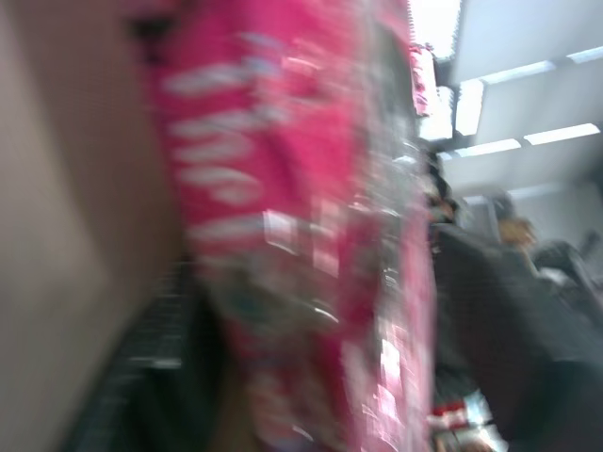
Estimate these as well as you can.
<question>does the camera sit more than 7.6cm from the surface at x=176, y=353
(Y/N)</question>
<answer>N.</answer>
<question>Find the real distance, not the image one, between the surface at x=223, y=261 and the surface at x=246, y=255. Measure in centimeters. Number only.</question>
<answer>0.4</answer>
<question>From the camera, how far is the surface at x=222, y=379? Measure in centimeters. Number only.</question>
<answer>7.3</answer>
